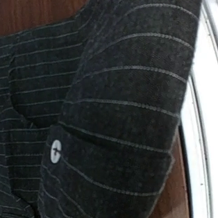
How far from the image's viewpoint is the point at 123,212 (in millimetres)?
68

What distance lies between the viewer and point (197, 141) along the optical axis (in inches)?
7.25

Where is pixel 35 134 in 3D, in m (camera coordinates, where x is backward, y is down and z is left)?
(-0.214, 0.024, 0.070)

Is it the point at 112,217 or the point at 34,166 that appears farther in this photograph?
the point at 34,166

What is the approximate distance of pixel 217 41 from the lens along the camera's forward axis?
0.18 meters

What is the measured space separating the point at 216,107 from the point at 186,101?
2.6cm

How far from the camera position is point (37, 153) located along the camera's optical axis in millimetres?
212

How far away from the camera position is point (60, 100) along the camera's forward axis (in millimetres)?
205

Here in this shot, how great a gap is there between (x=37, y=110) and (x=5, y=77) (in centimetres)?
5.7

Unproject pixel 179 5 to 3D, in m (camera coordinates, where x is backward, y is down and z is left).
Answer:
(-0.071, -0.035, -0.024)

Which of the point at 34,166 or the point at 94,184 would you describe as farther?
the point at 34,166

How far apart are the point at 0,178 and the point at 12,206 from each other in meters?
0.03

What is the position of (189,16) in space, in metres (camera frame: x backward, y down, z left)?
(-0.069, -0.030, -0.026)

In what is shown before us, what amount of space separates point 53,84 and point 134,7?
0.14 meters

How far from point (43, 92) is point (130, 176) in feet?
0.53

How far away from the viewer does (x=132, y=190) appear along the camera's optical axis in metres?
0.07

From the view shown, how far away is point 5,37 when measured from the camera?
0.24 m

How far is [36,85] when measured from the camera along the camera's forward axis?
8.47 inches

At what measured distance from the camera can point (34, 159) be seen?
0.699 feet

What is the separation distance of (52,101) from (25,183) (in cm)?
8.8
